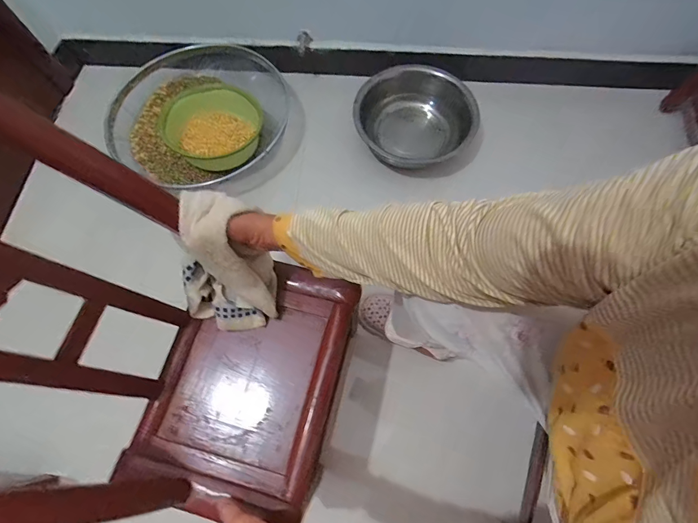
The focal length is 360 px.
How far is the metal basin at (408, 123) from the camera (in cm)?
101.1
